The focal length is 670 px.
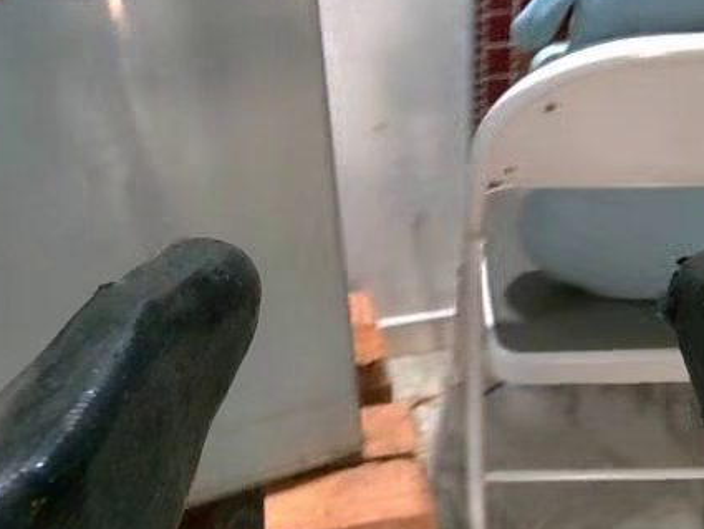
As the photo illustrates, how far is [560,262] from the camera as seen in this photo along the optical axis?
2.520 ft

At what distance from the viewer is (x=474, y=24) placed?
97.8cm

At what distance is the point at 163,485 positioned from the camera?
7.8 centimetres

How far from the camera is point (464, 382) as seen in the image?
69.7cm

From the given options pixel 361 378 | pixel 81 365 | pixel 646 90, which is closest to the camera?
pixel 81 365

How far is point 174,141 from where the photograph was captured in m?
0.59

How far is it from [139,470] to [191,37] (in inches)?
21.06

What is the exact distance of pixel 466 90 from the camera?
1.05 metres

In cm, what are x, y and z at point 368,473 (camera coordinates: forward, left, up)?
(86.0, -2.2, -26.4)

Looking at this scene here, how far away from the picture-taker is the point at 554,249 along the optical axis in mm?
755

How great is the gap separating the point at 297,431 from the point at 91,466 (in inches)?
30.22

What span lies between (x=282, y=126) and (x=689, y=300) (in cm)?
54.3

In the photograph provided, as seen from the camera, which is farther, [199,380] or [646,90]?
[646,90]

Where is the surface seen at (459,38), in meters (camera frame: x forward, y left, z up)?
(1.011, -0.166, 0.349)

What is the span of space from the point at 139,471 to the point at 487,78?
1.03 m

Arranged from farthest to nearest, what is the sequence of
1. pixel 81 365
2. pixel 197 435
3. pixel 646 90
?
pixel 646 90 > pixel 197 435 > pixel 81 365

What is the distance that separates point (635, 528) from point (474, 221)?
0.60 metres

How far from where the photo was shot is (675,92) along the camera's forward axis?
0.51 m

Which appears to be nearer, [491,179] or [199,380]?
[199,380]

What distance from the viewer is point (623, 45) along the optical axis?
1.611 ft

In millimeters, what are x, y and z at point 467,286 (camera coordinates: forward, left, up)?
(656, -114, -21)

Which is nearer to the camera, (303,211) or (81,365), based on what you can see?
(81,365)

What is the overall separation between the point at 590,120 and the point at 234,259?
1.686ft
